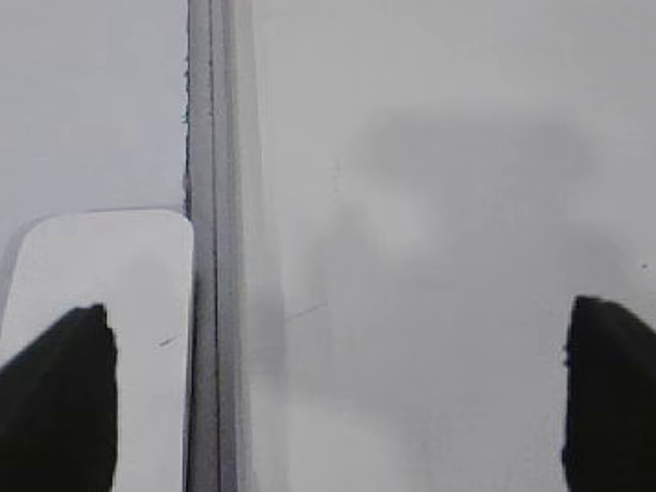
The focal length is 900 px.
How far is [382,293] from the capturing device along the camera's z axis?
35.3cm

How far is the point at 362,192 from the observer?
378 mm

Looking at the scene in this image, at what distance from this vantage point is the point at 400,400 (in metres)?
0.330

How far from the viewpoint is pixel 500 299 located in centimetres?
35.1

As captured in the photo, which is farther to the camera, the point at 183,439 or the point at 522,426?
the point at 522,426

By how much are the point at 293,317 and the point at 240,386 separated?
1.36 inches

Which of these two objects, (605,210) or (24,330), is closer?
(24,330)

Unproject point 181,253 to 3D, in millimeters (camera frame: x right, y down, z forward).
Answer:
(-52, 2, 325)

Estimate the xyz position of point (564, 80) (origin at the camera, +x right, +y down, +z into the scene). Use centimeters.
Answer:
(10.9, -7.6, 41.0)

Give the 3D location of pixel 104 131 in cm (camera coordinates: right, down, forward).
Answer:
(-9.5, -4.9, 38.6)

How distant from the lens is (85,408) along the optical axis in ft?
0.356

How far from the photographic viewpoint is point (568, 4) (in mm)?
436

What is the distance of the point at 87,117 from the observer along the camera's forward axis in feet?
1.281

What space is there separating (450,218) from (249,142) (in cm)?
9.3

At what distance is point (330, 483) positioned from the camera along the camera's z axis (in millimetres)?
315

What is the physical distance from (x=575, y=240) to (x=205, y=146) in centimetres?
15.6

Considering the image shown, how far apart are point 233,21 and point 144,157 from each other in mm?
94

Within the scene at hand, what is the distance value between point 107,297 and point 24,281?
0.108 ft

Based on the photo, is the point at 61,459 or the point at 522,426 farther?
the point at 522,426

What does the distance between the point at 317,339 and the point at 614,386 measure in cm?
24.3

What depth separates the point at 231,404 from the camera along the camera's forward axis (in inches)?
12.22

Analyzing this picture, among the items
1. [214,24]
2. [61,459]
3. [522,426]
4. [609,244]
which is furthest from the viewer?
[214,24]

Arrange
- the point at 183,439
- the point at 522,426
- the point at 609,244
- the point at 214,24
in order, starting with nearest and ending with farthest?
the point at 183,439
the point at 522,426
the point at 609,244
the point at 214,24
